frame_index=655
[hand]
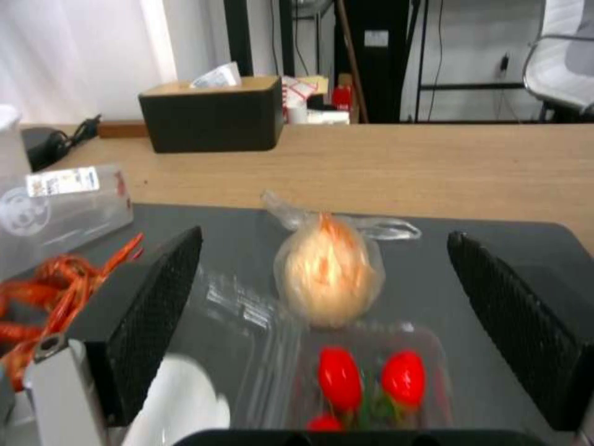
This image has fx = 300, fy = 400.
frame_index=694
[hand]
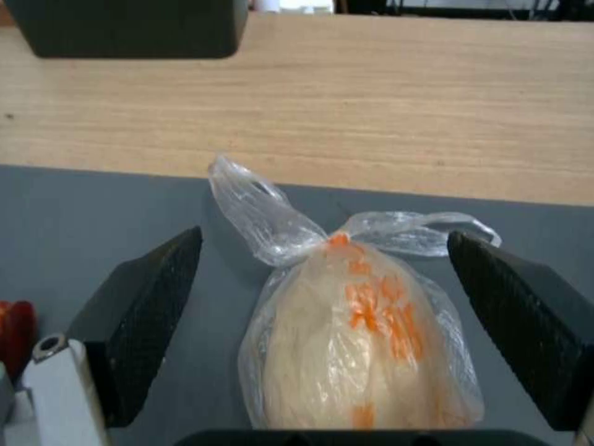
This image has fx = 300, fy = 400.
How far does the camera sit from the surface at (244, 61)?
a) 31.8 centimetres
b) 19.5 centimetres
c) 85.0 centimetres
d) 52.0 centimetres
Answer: a
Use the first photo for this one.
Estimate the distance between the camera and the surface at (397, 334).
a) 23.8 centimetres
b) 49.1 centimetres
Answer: a
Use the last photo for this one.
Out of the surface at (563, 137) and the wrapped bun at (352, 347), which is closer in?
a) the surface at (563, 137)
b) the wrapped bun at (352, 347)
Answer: b
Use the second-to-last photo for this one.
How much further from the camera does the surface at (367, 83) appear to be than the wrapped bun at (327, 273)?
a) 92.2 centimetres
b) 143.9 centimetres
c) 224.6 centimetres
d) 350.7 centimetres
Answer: c
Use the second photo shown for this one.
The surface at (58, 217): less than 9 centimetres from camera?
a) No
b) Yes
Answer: a
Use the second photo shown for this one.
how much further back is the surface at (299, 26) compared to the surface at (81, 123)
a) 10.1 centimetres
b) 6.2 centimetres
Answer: a
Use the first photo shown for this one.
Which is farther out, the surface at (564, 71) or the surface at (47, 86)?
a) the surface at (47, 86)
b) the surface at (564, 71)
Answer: b
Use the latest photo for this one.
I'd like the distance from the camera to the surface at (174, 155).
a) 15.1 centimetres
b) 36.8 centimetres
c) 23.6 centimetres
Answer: c
